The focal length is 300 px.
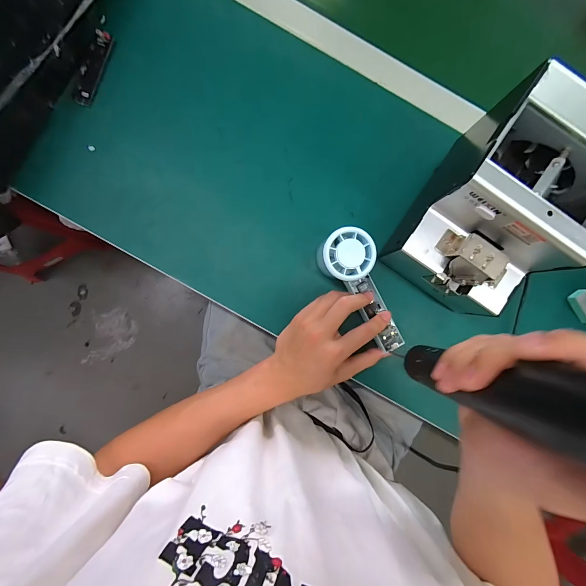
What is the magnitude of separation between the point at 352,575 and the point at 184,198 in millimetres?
388

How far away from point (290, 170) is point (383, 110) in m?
0.14

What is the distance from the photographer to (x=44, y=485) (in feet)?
0.81

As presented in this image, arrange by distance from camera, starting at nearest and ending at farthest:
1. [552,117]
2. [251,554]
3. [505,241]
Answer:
[251,554] → [552,117] → [505,241]

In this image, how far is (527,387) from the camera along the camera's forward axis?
157 mm

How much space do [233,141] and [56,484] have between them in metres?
0.39

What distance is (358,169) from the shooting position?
0.39 meters

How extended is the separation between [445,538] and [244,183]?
0.46 metres

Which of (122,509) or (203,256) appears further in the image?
(203,256)

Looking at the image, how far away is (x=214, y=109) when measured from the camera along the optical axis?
0.37 m

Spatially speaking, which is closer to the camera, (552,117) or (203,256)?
(552,117)

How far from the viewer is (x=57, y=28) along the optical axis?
1.112 feet

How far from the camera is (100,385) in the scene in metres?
1.08

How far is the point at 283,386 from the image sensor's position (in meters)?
0.34

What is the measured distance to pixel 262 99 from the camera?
0.37m

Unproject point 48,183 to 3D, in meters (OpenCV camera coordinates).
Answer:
(-0.297, -0.133, 0.368)

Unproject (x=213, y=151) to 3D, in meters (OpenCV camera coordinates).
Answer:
(-0.098, -0.174, 0.372)

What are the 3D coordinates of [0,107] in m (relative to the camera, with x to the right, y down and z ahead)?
(-0.313, -0.198, 0.323)

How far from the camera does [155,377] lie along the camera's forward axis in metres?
1.15

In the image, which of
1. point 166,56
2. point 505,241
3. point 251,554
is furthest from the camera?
point 166,56

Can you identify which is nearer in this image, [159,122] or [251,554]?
[251,554]

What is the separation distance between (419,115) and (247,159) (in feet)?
0.76

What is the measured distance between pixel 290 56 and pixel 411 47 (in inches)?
15.80
